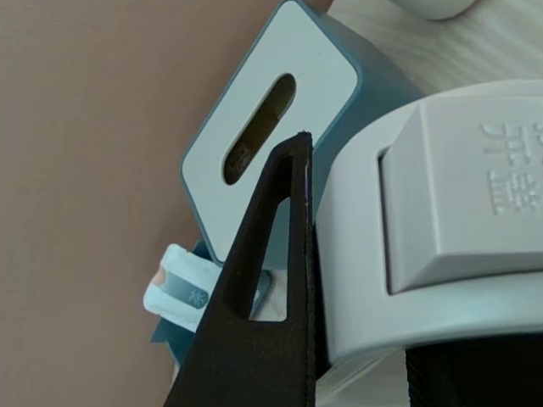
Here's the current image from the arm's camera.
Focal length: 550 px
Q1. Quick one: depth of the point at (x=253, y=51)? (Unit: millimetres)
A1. 413 millimeters

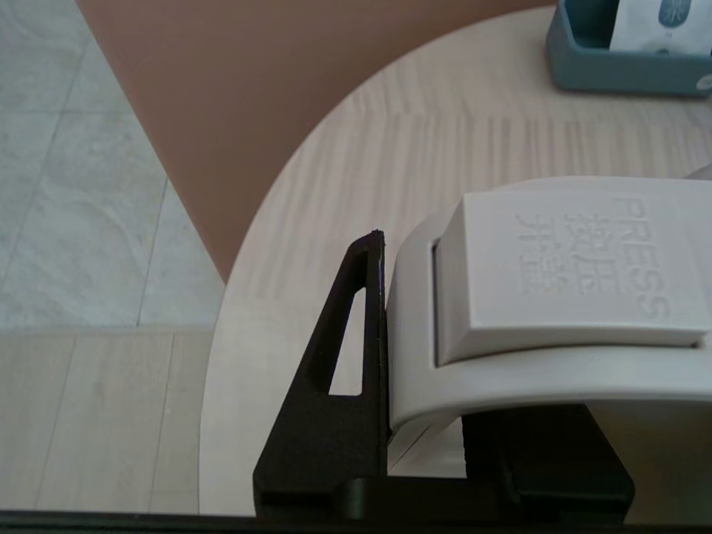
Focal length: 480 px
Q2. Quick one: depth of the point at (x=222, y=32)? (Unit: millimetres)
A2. 418 millimeters

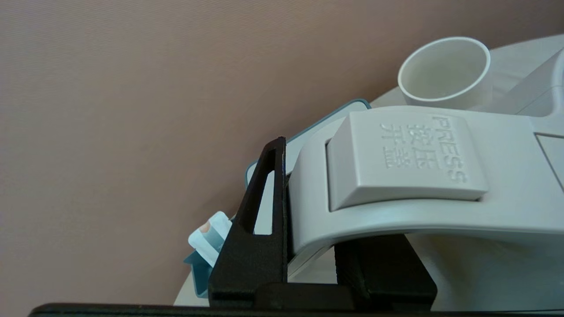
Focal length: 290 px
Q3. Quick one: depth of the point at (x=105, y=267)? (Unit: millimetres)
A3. 446 millimeters

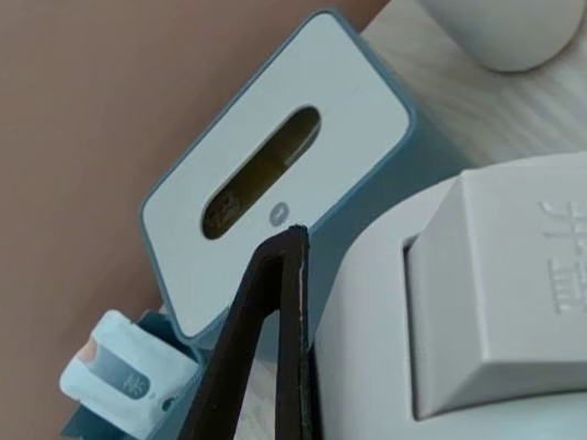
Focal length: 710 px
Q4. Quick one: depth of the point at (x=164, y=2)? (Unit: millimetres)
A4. 431 millimeters

